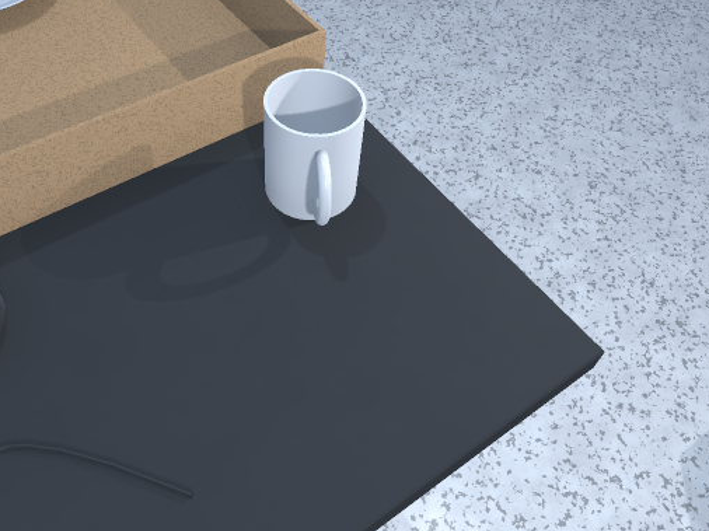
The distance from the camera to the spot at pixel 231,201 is 24 inches.
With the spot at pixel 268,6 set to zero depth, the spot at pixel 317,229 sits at -4 inches.
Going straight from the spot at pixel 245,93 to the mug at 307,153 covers 5 inches.
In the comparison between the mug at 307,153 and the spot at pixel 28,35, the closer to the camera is the mug at 307,153.
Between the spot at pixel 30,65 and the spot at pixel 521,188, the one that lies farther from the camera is the spot at pixel 521,188.
